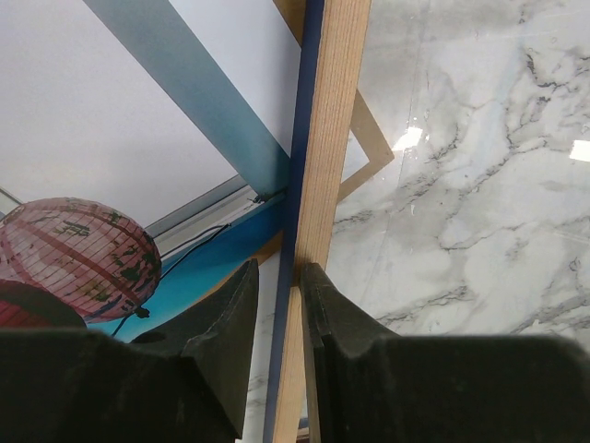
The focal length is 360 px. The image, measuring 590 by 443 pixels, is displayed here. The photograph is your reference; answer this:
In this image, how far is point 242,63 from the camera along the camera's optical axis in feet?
0.407

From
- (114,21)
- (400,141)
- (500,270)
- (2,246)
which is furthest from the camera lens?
(500,270)

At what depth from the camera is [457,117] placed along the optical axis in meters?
0.162

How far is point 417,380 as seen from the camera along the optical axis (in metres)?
0.032

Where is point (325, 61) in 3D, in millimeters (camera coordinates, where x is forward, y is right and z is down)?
(115, 9, -52)

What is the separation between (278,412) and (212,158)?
13.7cm

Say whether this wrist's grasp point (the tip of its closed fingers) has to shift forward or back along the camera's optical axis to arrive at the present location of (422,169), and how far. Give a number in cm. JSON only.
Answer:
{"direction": "forward", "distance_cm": 2.1}

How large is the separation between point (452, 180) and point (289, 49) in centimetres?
10.3

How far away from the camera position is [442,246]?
19.8cm

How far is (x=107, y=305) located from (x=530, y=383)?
0.161m

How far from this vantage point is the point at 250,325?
0.129 metres

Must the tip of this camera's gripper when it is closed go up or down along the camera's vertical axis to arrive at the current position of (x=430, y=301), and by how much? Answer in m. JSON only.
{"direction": "down", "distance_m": 0.027}

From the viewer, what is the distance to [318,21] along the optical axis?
113mm

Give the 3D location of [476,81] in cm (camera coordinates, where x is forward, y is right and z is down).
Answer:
(15.6, 7.8, -6.3)

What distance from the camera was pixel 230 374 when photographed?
0.088 m

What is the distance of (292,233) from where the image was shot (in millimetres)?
145

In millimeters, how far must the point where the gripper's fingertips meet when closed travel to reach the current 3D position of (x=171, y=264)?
47

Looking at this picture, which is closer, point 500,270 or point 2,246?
point 2,246

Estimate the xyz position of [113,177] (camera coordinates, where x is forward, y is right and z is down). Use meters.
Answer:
(0.130, -0.067, -0.018)

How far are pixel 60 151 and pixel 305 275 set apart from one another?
0.094 metres

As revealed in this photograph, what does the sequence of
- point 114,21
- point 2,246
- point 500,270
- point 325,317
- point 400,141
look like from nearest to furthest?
point 325,317 < point 114,21 < point 2,246 < point 400,141 < point 500,270

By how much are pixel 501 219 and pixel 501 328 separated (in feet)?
0.318

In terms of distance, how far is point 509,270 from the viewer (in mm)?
225

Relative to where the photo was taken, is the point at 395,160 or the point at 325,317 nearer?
the point at 325,317

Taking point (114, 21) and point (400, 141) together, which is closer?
point (114, 21)

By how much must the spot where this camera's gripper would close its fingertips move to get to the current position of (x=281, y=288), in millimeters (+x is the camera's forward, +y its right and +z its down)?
(17, -1, 10)

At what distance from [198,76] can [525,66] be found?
141 millimetres
